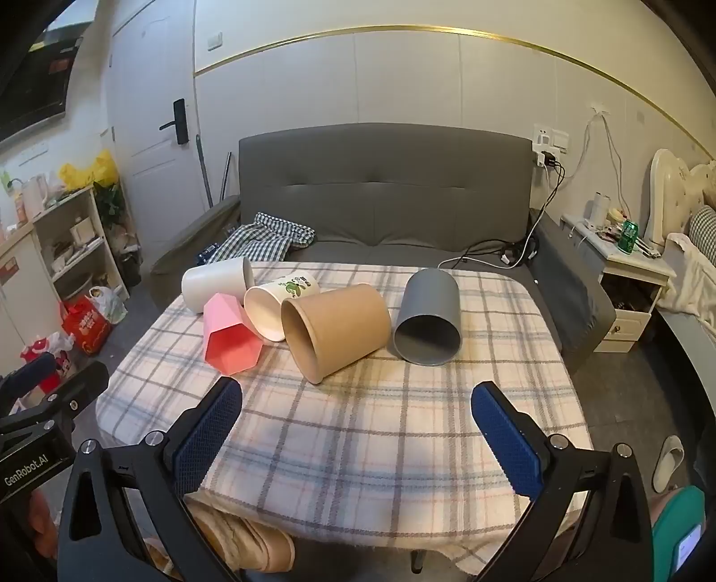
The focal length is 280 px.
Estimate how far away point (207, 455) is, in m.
0.071
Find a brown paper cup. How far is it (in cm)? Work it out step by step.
Location: (331, 328)
Opposite edges: (326, 291), (349, 364)
Size in the image = sqrt((349 - 326)^2 + (364 - 291)^2) = 77 px
True size ≈ 7.2 cm
Distance from the camera = focal length * true size / size in the image = 280 * 7.2 / 77 = 26.2 cm
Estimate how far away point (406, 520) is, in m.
0.158
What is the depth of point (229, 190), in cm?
116.0
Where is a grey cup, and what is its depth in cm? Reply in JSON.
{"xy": [426, 336], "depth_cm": 32.1}
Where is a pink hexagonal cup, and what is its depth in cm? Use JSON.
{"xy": [232, 342], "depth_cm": 30.2}
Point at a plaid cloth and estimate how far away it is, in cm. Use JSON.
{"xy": [267, 231], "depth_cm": 99.4}
